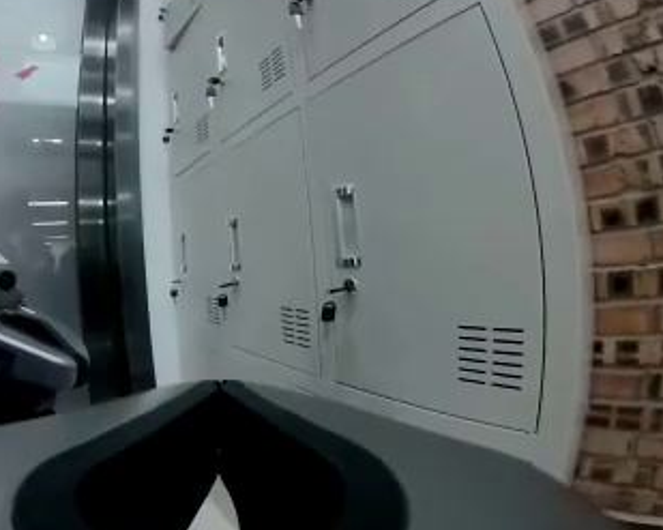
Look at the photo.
sensor-to-pixel (432,363) distance	15.0 inches
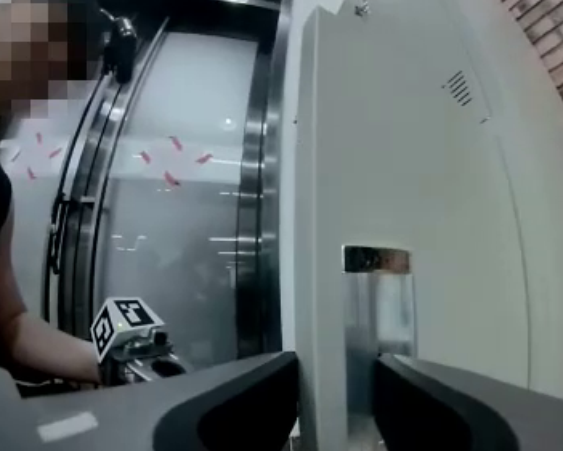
sensor-to-pixel (244,257) distance	44.8 inches
